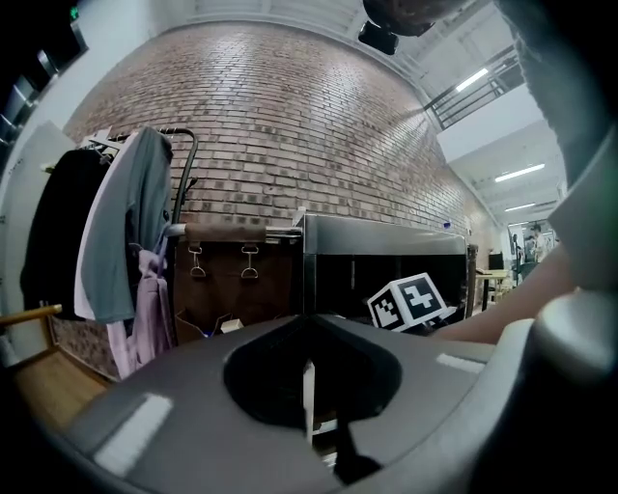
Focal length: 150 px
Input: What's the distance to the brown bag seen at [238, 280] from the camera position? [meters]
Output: 0.26
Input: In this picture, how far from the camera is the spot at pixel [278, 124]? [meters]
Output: 0.77
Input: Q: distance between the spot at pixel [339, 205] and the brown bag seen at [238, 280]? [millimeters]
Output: 738
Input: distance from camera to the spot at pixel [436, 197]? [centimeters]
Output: 133
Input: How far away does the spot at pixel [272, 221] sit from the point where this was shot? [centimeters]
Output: 72
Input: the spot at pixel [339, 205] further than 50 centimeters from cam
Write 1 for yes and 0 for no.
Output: 1
